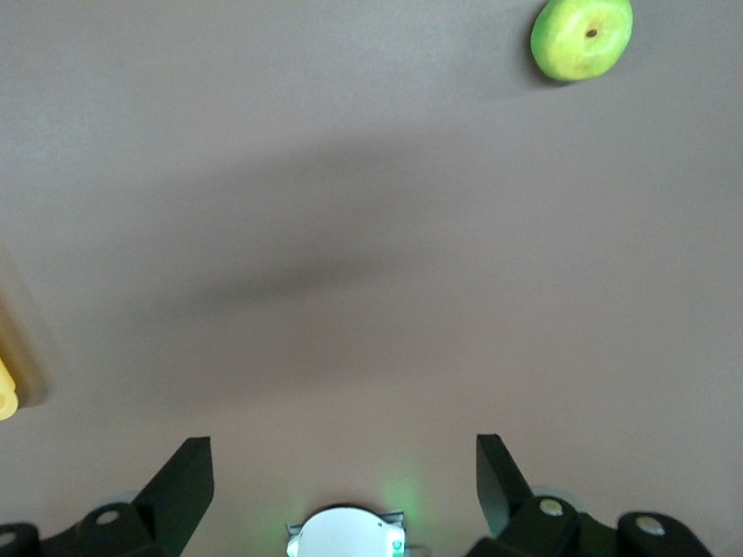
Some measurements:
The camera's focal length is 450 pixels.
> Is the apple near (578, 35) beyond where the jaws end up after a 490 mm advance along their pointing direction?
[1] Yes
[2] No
[2]
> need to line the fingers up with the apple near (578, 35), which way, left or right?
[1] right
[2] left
[1]
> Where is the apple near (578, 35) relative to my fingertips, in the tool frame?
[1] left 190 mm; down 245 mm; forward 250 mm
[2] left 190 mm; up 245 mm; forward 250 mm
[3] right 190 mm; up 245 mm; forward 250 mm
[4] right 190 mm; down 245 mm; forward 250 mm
[3]
